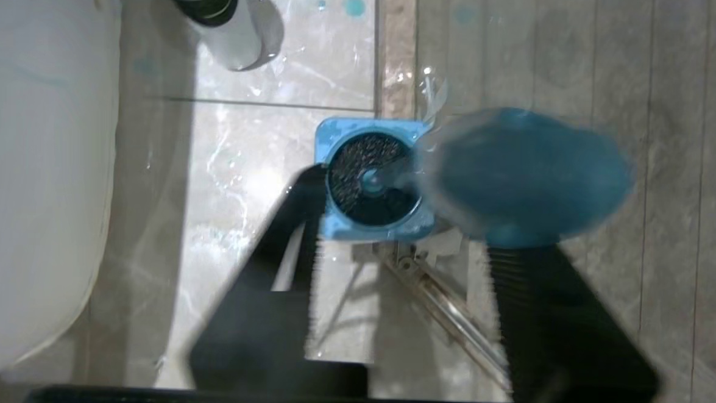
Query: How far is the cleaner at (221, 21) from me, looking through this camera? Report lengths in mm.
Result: Roughly 343 millimeters from the viewpoint.
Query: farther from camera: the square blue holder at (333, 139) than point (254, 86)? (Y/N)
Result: N
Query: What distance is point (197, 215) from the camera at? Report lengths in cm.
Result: It's 47.6 centimeters away.
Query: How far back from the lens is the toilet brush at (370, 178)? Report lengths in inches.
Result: It's 12.8 inches away.
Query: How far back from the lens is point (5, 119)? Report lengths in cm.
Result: I'd estimate 30.8 centimeters.
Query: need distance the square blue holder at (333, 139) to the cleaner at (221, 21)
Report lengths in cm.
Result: I get 14.8 centimeters.
